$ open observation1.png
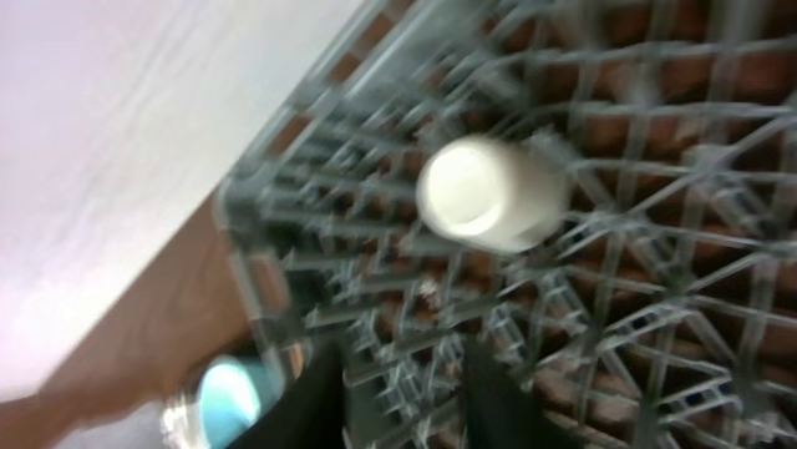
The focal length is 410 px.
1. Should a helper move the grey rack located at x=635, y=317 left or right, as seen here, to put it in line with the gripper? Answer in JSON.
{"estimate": "left"}
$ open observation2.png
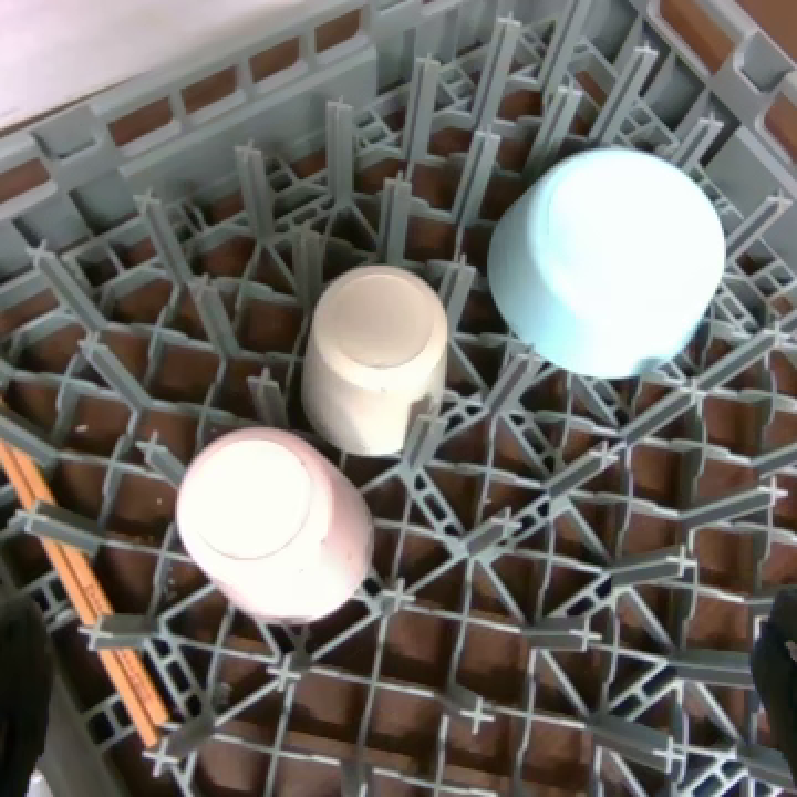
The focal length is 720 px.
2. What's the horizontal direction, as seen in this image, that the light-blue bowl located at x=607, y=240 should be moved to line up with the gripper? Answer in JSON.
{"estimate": "left"}
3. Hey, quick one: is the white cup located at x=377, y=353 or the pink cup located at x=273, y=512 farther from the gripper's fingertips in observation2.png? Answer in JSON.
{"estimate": "white cup"}
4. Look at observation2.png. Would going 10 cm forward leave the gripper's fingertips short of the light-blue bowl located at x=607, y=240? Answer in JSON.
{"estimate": true}
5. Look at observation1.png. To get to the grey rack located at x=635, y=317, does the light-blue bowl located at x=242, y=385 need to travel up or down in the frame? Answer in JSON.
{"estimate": "up"}
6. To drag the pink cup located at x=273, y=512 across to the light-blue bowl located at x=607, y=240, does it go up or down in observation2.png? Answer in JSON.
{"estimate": "up"}
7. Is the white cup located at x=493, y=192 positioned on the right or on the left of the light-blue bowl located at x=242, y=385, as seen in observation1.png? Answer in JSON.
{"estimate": "right"}
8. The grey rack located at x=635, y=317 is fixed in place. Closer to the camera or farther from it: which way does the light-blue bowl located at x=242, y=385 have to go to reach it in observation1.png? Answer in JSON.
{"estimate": "closer"}
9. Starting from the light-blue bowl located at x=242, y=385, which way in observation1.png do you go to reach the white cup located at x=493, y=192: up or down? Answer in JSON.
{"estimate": "up"}
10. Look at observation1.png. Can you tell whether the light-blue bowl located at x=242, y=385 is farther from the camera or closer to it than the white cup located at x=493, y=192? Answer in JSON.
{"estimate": "farther"}
